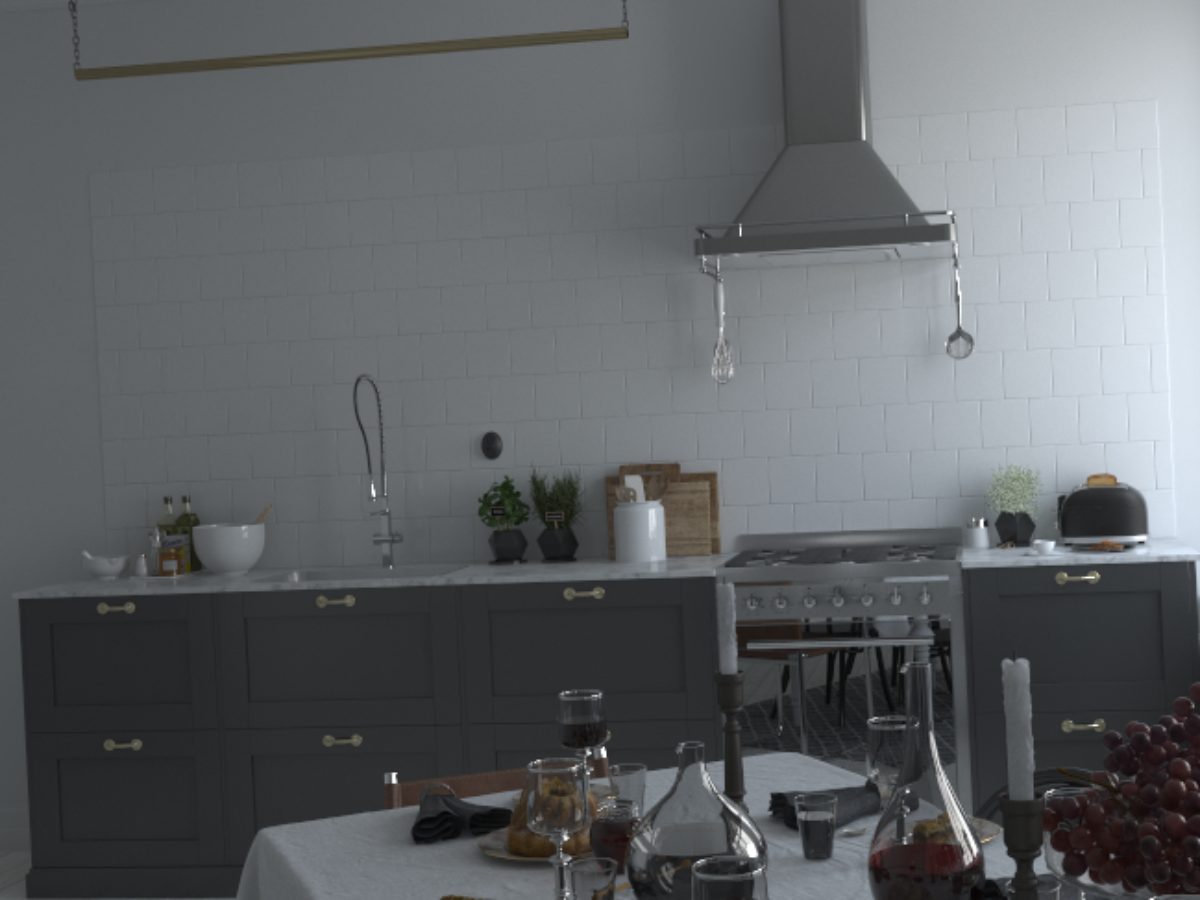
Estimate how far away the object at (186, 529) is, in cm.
603.0
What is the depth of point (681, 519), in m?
5.756
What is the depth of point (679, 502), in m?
5.823
